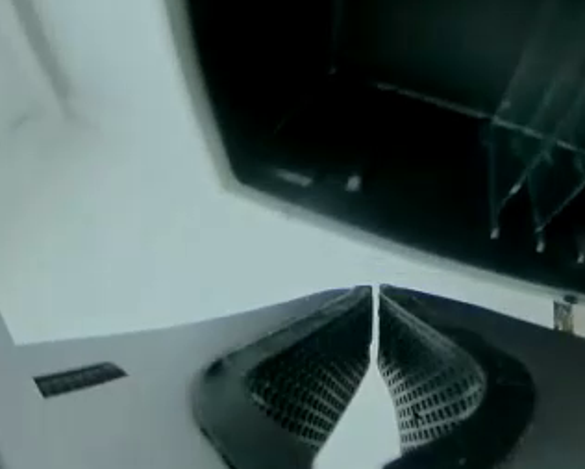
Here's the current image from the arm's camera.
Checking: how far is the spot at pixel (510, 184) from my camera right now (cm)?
approximately 32.6 cm

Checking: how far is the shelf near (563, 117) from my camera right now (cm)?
approximately 30.0 cm

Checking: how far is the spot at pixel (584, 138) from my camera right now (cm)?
approximately 30.2 cm

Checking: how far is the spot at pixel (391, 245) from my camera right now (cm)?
approximately 32.7 cm

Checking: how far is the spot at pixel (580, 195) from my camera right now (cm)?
approximately 29.2 cm

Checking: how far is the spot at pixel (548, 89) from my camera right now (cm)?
approximately 28.0 cm

